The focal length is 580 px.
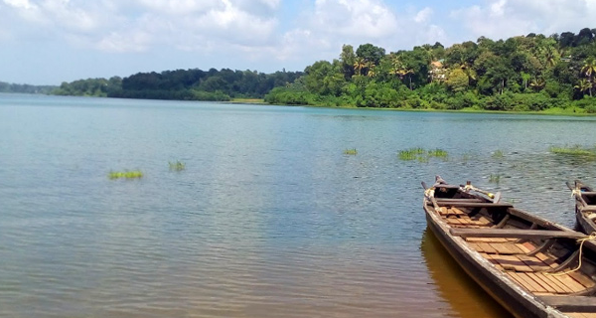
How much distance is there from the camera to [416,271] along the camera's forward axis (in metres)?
11.1

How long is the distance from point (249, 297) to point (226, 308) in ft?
1.89

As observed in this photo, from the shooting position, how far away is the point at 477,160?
30.5 meters

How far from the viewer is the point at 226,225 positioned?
571 inches

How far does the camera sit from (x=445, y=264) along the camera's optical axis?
1168 centimetres

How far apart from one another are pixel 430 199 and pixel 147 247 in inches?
276

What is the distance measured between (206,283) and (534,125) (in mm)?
57234

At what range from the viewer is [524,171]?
26.0 meters

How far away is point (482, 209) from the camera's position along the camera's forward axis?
14.4 meters

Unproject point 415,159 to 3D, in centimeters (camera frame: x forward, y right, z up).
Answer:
(3013, 608, -3)

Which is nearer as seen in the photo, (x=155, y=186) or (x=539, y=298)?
(x=539, y=298)

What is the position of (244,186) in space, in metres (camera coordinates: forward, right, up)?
(20.66, -1.89, -0.97)

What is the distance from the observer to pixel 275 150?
3350cm

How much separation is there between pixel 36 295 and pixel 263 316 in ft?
12.2

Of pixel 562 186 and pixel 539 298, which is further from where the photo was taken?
pixel 562 186

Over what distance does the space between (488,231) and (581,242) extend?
161cm

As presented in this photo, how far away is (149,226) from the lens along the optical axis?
46.7 ft

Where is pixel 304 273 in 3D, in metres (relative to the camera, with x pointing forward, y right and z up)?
(10.66, 0.12, -2.10)

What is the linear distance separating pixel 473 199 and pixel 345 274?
5.91m

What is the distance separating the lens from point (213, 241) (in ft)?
42.0

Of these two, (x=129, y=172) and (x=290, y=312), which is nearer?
(x=290, y=312)

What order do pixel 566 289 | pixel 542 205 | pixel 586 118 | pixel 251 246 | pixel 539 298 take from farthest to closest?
pixel 586 118
pixel 542 205
pixel 251 246
pixel 566 289
pixel 539 298

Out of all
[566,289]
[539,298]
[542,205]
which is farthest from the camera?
[542,205]
